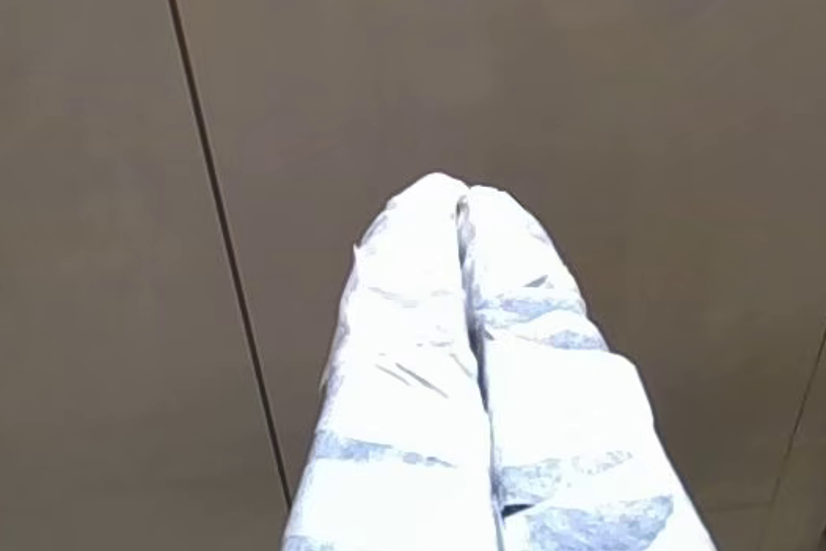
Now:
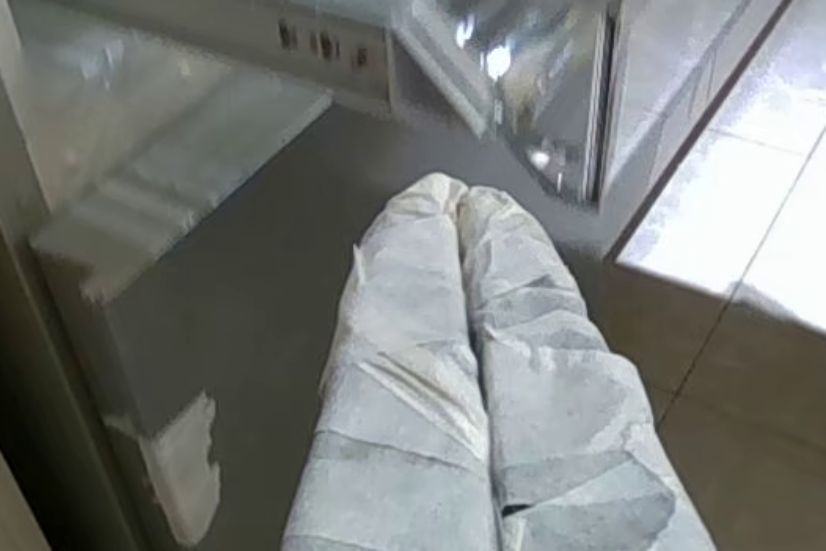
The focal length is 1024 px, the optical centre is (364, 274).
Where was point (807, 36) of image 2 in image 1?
out of view
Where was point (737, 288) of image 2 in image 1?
out of view
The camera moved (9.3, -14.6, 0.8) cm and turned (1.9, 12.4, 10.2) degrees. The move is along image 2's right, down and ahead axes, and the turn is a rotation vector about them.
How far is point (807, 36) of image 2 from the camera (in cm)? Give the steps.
Same point in image 1: out of view, so can't triangulate
Depth ≈ 180.2 cm
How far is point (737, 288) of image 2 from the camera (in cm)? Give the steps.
Same point in image 1: out of view, so can't triangulate
Depth ≈ 142.3 cm
